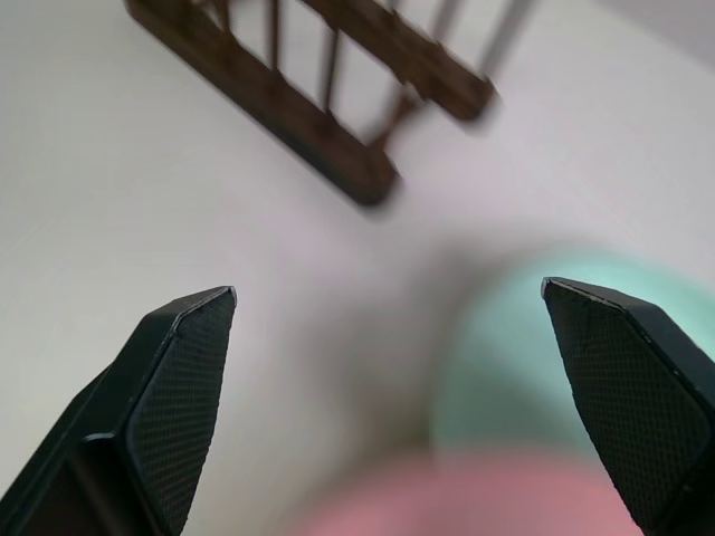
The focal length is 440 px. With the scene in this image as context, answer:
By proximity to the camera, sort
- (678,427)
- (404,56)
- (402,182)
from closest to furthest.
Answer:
(678,427)
(404,56)
(402,182)

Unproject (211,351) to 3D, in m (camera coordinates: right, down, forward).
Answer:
(-0.027, 0.016, 0.086)

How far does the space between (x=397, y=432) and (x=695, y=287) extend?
18.6 cm

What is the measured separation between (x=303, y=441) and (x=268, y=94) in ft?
0.57

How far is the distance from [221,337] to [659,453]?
0.08 metres

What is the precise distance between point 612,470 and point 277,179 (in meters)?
0.20

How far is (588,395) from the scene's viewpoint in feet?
0.27

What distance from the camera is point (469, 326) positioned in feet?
0.69

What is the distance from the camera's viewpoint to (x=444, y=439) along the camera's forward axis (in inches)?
7.10

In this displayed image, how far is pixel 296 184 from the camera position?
0.792 feet

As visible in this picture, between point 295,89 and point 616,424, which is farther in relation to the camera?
point 295,89

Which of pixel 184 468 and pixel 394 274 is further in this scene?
pixel 394 274

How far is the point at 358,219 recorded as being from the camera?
0.24 m

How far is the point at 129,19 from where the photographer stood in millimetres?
284

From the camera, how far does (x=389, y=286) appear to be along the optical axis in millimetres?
218

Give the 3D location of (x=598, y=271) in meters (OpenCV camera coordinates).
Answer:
(0.131, 0.000, 0.233)

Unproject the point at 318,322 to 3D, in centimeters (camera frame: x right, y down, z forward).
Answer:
(-1.5, 2.4, 20.3)

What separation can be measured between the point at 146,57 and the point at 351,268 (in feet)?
0.62

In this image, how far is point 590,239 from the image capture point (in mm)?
249

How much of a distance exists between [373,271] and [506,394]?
8.3cm

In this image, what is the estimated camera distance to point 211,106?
0.26 meters

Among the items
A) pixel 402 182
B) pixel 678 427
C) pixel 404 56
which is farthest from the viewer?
pixel 402 182
